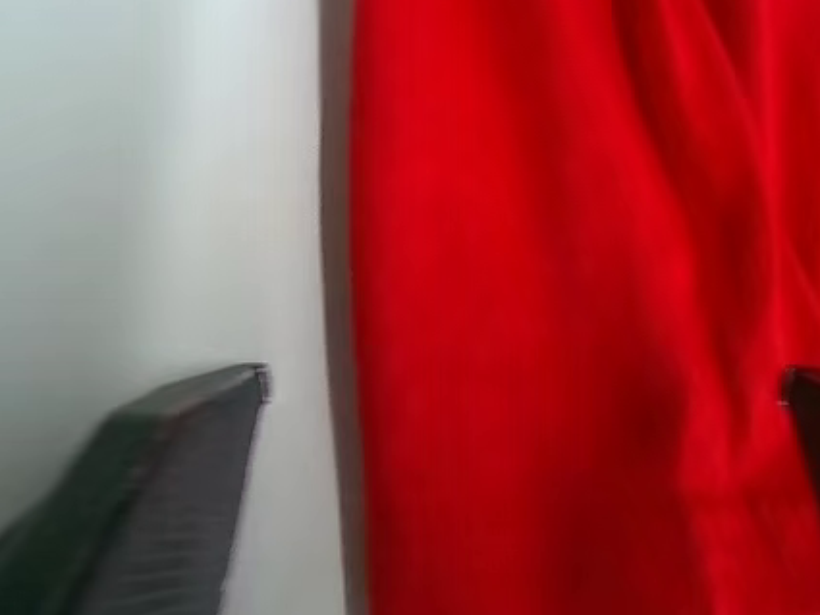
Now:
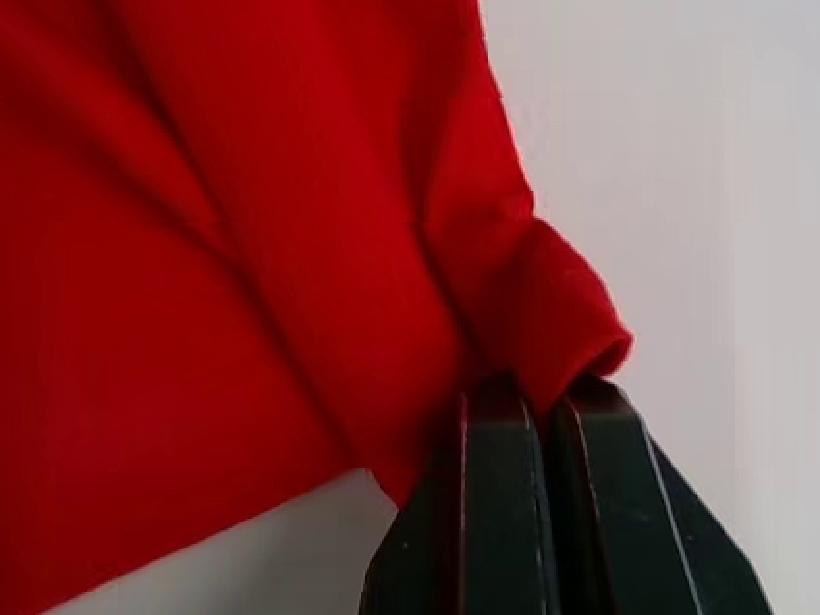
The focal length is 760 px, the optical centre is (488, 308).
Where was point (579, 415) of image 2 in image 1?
on the gripper
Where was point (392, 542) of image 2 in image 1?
on the gripper
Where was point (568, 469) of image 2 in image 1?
on the gripper
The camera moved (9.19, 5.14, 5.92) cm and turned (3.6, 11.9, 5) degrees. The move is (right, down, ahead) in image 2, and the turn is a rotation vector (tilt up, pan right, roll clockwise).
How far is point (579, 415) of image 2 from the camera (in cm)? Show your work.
Same point in image 1: it moves with the camera, so can't triangulate
Depth by eye: about 7.2 cm
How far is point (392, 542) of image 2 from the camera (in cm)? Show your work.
Same point in image 1: it moves with the camera, so can't triangulate
Depth by eye: about 6.5 cm
